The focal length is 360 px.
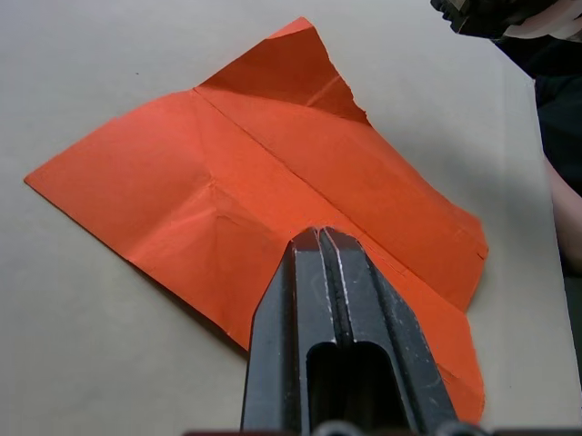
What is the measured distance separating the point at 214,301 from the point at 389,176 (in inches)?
3.96

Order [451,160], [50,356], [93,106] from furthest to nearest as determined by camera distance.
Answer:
[451,160]
[93,106]
[50,356]

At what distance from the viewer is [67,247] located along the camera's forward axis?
9.8cm

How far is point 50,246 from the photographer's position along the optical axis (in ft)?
0.32

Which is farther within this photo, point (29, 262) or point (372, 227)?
point (372, 227)

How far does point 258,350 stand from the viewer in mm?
45

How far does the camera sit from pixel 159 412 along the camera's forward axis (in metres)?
0.09

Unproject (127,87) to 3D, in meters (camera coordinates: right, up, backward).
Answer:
(-0.060, 0.048, -0.131)

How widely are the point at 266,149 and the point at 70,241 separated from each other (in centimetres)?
6.9

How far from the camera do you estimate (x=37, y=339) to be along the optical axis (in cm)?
8.5

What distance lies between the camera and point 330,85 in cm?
16.2

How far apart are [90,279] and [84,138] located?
0.149 feet

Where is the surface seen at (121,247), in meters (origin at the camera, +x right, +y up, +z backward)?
(-0.043, -0.008, -0.091)

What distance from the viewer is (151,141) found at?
102mm

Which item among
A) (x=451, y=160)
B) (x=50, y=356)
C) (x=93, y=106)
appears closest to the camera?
(x=50, y=356)

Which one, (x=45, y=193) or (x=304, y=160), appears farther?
(x=304, y=160)

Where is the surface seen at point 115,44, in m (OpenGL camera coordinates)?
(-0.068, 0.067, -0.138)

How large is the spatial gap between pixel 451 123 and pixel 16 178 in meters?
0.24

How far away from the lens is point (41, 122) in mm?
108

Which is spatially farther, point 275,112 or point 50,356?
point 275,112

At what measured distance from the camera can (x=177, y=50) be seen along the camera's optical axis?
0.15m

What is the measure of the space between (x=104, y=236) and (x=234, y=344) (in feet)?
0.16

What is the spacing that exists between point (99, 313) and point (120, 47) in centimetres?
10.3
